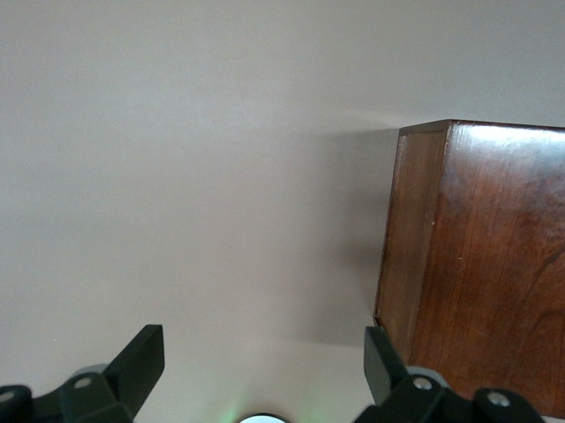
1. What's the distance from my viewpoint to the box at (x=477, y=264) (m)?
0.385
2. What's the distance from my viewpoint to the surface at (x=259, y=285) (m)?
0.639
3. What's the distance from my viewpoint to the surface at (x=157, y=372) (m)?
0.145
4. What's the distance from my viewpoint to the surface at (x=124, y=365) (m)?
0.115
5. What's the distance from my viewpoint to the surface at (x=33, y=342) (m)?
0.701
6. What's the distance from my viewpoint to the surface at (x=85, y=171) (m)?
0.620
